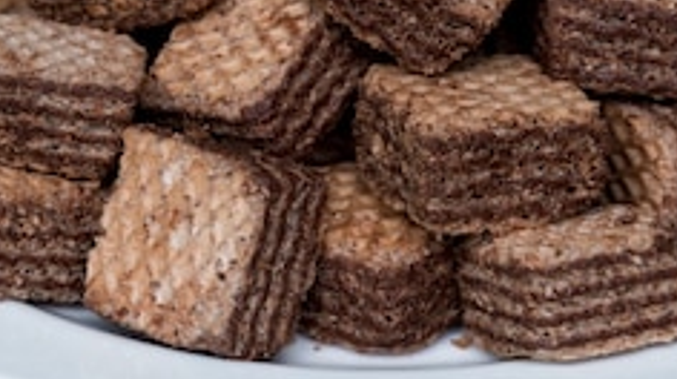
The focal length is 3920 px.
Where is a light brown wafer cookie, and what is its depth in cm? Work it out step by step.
Location: (205, 245)
Edge pixels: (101, 216), (311, 277)
Apparent span = sqrt((311 - 101)**2 + (277 - 216)**2) = 219 px
Actual span ~ 2.3 cm
Distance from the camera = focal length * actual span / apparent span = 3920 * 2.3 / 219 = 41.2 cm
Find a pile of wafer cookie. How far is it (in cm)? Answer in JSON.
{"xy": [385, 55], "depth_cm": 44.2}
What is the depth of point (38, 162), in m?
0.44
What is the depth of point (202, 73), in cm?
43.8
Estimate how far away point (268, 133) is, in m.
0.43
